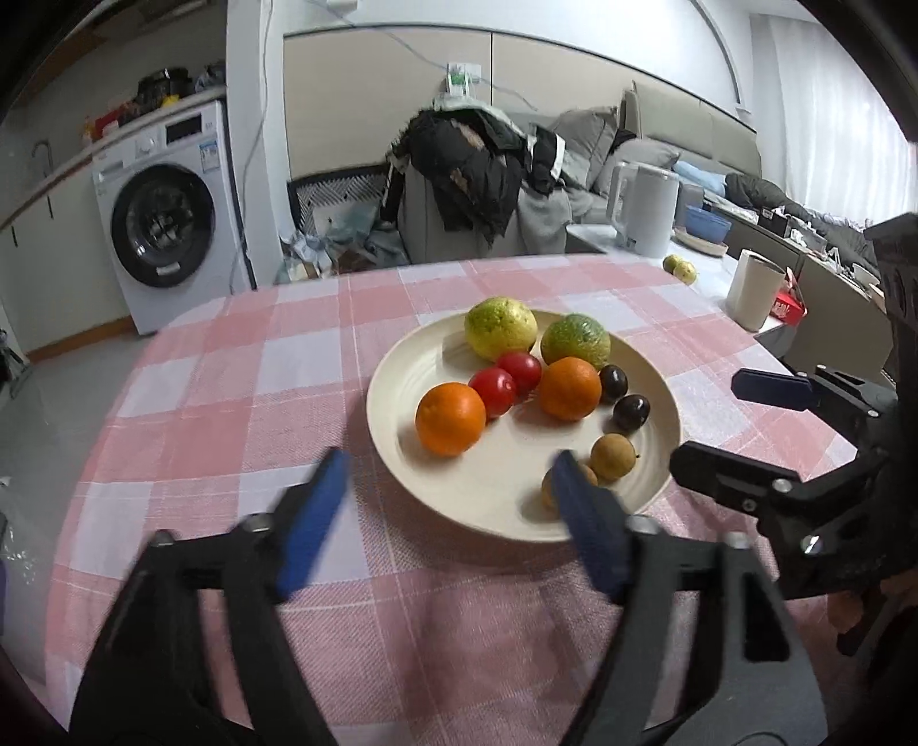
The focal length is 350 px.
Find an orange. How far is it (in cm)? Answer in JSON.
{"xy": [451, 418], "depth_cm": 17.9}
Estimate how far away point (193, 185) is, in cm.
90.0
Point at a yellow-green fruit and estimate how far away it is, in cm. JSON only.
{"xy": [498, 325], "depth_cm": 23.8}
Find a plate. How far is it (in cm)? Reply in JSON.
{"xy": [486, 488], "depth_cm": 18.2}
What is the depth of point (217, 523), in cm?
15.6
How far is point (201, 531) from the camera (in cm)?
15.0
